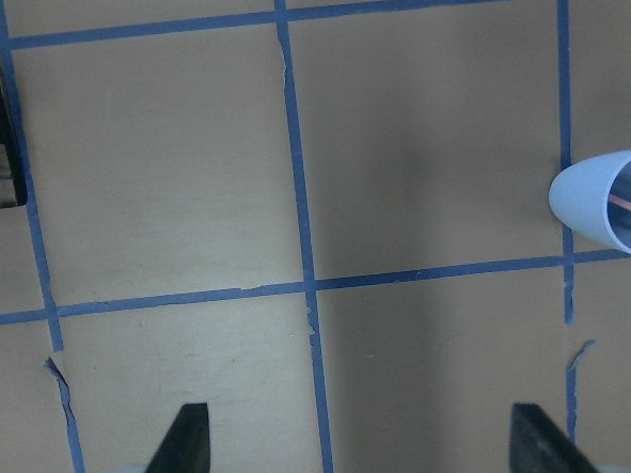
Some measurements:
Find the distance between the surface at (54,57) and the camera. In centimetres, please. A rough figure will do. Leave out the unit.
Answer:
43
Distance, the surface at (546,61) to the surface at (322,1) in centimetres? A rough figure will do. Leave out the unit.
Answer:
20
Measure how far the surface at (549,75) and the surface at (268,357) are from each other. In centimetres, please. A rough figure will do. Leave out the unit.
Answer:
36
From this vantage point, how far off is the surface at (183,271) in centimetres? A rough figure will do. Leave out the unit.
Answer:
46
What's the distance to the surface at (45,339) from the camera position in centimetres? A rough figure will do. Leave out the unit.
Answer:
46
